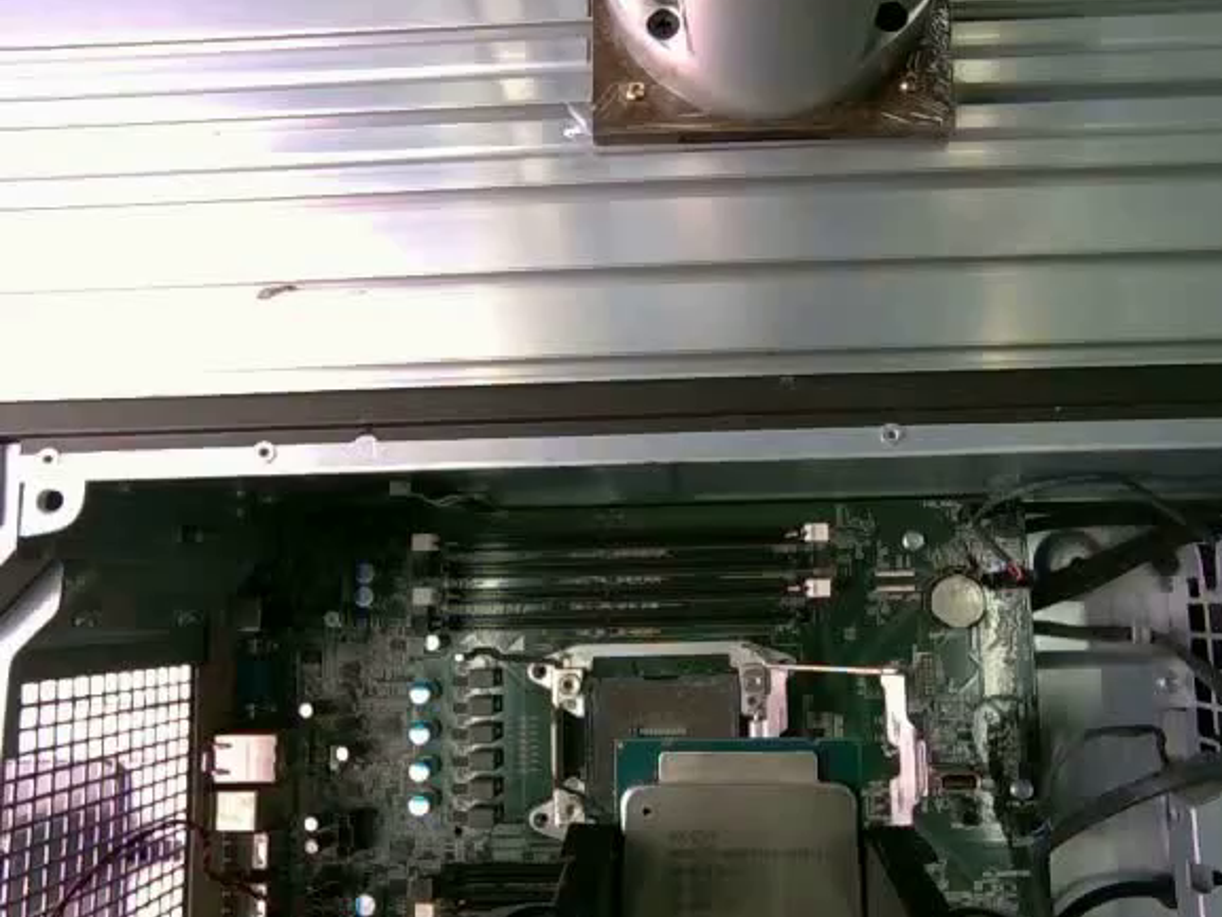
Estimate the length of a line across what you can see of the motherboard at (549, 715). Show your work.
Actual span: about 28.8 cm
Edge pixels: (286, 715), (1034, 715)
Span in the image = 1034 - 286 = 748 px
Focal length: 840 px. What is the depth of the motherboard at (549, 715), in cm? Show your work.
Depth = focal length * actual span / span in the image = 840 * 28.8 / 748 = 32.3 cm
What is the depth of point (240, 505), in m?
0.272
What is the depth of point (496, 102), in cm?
38.1
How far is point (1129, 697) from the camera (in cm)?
33.0
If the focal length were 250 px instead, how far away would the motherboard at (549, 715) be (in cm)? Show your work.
Depth = focal length * actual span / span in the image = 250 * 28.8 / 748 = 9.6 cm
